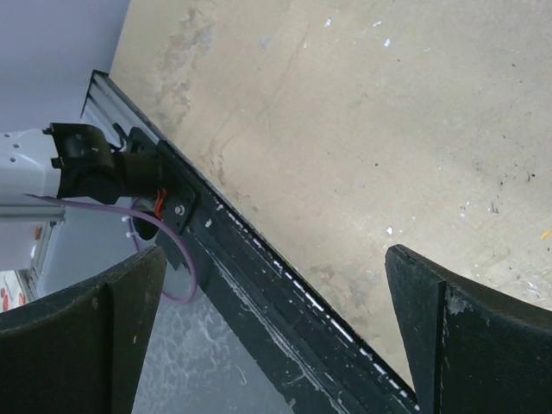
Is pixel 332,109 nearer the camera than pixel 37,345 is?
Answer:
no
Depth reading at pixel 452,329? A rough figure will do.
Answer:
93 mm
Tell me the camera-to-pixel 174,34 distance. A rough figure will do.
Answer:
535 mm
